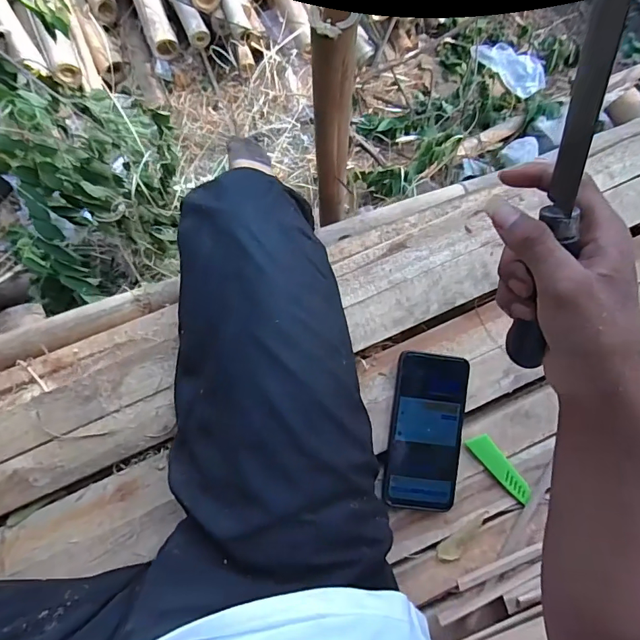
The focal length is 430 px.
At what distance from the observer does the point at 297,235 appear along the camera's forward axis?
42.4 centimetres

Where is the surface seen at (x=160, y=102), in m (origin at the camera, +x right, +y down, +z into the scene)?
(-0.492, -0.670, 1.329)

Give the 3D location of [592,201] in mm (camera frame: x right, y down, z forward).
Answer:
(153, -67, 243)

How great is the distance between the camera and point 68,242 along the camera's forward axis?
1197mm

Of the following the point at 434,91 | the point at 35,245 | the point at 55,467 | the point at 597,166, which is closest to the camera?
the point at 55,467

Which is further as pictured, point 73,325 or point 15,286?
point 15,286

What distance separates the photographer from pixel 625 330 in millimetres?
224

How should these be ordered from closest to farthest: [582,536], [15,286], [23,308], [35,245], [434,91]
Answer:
[582,536] → [23,308] → [35,245] → [15,286] → [434,91]

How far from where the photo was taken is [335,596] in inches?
12.73

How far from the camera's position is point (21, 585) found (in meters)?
0.33

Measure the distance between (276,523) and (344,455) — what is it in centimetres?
7.7

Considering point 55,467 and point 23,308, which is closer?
point 55,467

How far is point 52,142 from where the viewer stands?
0.78 m

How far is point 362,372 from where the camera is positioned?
49.7 cm

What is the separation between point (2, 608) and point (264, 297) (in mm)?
290

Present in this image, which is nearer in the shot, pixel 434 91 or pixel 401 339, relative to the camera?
pixel 401 339

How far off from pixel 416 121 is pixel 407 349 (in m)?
1.04

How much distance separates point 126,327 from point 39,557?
0.889 ft

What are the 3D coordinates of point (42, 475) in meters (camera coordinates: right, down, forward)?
(-0.293, 0.164, 0.456)

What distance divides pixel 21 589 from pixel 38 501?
0.530 feet

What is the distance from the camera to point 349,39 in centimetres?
41.2

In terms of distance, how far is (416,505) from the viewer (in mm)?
473

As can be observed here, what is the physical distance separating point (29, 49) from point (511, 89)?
1.41 metres
